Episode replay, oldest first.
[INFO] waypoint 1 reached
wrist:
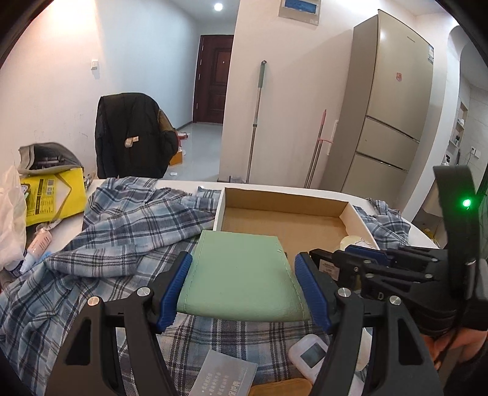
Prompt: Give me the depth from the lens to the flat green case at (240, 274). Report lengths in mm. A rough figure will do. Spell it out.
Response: one hundred thirteen millimetres

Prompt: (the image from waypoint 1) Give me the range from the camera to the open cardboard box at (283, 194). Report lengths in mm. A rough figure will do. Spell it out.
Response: three hundred sixteen millimetres

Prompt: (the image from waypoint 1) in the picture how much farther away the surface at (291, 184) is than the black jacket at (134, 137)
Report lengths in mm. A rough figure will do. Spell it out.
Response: six hundred forty-nine millimetres

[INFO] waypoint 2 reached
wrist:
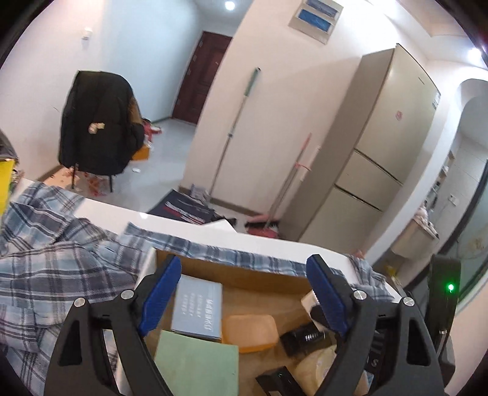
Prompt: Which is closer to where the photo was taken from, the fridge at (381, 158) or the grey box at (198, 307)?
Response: the grey box

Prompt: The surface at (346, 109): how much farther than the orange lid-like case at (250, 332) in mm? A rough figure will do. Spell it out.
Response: nine hundred seventeen millimetres

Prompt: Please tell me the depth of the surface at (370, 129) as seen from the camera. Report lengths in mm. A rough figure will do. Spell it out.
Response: eight hundred sixteen millimetres

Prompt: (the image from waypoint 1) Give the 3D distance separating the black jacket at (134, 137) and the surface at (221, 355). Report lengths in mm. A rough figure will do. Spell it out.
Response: one thousand three hundred twenty-nine millimetres

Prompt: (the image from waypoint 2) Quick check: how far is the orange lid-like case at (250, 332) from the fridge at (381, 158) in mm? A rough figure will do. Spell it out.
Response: one thousand one hundred eighty-two millimetres

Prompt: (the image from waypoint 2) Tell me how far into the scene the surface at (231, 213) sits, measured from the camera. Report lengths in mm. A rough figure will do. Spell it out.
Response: one thousand six hundred twenty-one millimetres

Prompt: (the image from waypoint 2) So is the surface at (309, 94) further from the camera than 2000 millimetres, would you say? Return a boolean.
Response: false

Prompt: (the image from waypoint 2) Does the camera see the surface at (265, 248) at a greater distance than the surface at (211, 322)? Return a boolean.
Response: true

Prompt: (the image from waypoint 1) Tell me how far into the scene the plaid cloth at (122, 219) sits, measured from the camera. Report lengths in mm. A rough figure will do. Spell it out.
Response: two hundred fifty-six millimetres

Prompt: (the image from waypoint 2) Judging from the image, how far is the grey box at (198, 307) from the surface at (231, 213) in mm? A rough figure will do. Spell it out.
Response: one thousand four hundred sixty-five millimetres

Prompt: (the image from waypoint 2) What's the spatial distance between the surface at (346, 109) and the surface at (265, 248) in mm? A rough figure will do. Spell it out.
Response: one thousand two hundred eighty-seven millimetres

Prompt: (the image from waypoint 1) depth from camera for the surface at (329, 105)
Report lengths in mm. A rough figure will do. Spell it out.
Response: one thousand two hundred sixty-five millimetres

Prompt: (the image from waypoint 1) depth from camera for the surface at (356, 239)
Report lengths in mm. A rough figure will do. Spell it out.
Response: two hundred thirty millimetres

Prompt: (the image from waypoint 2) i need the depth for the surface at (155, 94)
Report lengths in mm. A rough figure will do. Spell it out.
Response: two thousand five hundred eight millimetres

